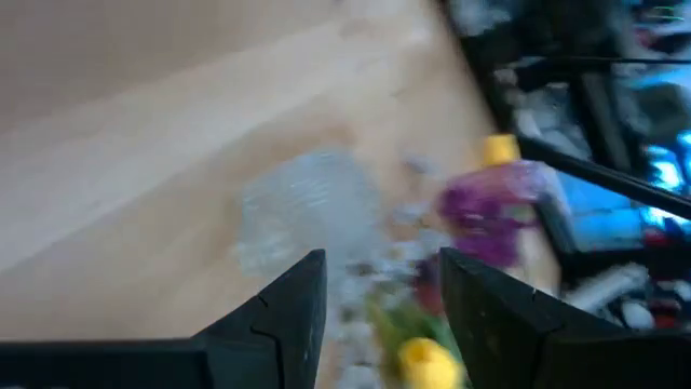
Input: In this image, which is closer: the spot at x=507, y=302 or the spot at x=152, y=186?
Output: spot at x=507, y=302
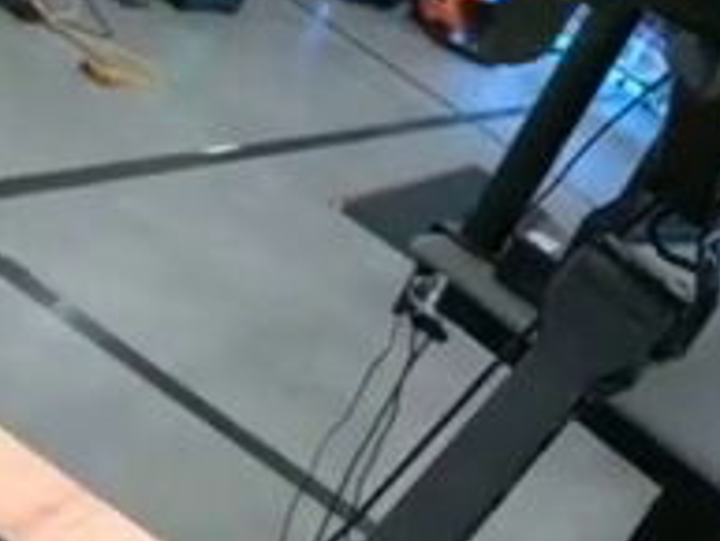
Input: In this image, which is closer: the spot at x=348, y=330 or the spot at x=692, y=419?
Output: spot at x=692, y=419
